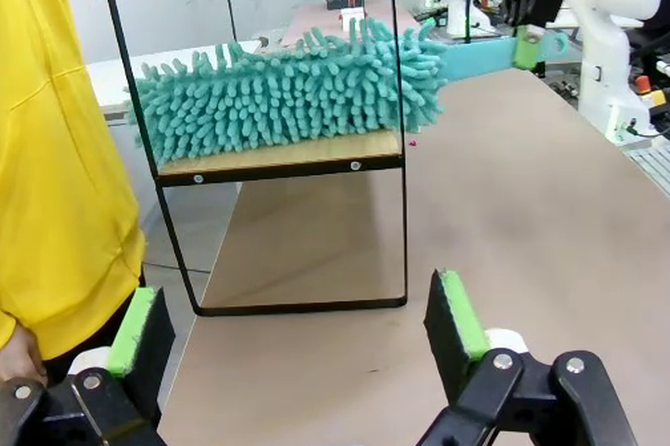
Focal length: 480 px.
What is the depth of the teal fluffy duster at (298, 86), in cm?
39.2
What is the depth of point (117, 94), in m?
1.34
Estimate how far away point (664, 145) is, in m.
0.82
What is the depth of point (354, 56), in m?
0.36
